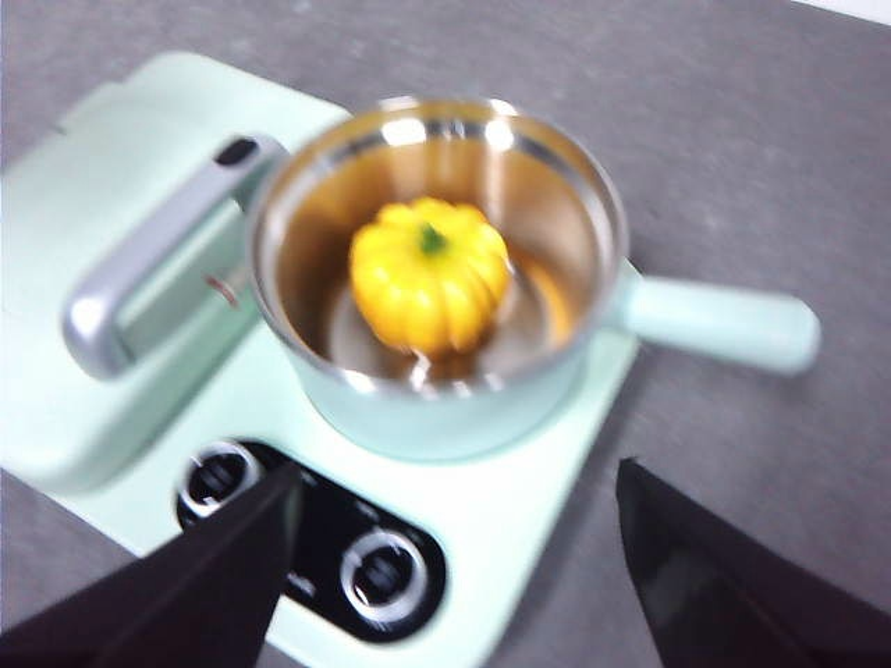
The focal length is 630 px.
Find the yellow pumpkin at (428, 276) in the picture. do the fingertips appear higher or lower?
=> Lower.
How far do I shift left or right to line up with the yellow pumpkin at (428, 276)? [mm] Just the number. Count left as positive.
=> 14
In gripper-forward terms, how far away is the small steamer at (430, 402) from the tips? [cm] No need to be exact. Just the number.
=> 10
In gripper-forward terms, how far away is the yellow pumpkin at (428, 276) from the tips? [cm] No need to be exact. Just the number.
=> 18
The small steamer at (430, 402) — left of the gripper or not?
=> Yes.
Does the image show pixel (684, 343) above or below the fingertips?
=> Above.
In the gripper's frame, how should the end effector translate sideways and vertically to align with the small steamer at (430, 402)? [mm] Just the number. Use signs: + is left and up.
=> (10, -36)
